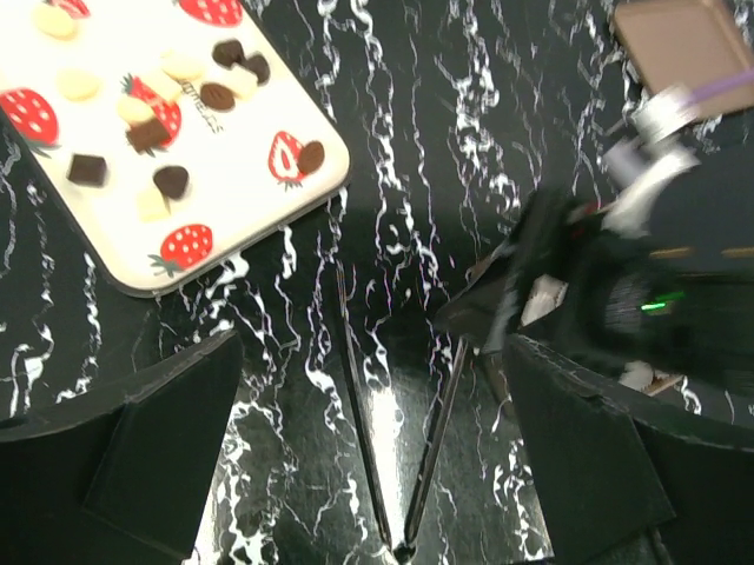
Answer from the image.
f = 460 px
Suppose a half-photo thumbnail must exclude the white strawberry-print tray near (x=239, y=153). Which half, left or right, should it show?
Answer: right
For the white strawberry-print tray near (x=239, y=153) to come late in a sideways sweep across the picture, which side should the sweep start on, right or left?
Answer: right
